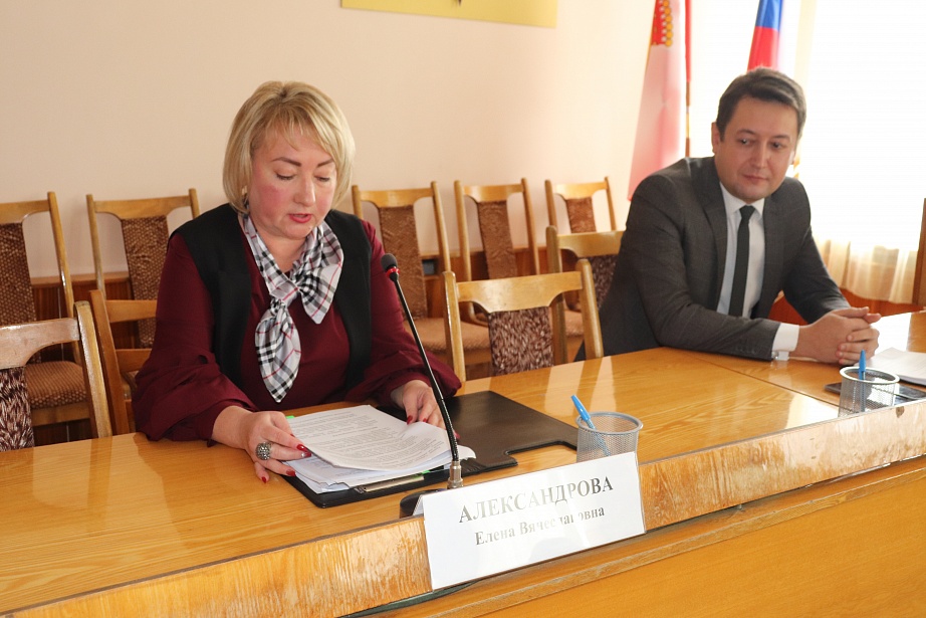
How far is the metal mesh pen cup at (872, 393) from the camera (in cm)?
150.9
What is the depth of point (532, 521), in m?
0.886
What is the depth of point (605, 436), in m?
1.082
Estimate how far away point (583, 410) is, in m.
1.084
